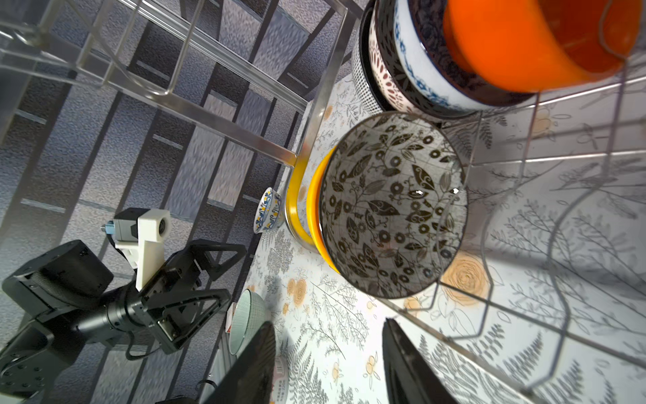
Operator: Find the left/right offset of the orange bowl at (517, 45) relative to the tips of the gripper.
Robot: right 8.8 centimetres
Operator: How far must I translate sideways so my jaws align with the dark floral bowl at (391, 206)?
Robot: right 5.6 centimetres
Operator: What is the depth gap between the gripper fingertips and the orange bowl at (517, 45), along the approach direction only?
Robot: 6.3 centimetres
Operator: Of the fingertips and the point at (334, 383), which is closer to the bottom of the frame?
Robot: the point at (334, 383)
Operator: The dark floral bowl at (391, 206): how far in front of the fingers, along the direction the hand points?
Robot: 11.5 centimetres
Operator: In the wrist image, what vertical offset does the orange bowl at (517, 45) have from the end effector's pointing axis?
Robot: up 10.2 centimetres
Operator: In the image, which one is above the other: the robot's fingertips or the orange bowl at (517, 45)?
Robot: the orange bowl at (517, 45)
